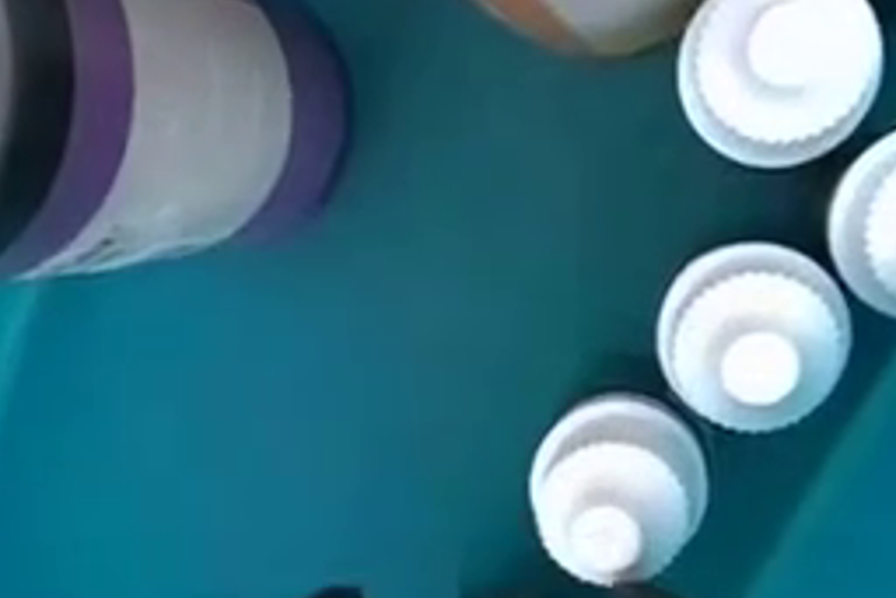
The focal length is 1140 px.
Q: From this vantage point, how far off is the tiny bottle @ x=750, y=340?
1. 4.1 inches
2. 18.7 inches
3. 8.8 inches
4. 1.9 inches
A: 1.
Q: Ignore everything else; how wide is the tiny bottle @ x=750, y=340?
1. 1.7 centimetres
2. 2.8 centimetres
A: 1.
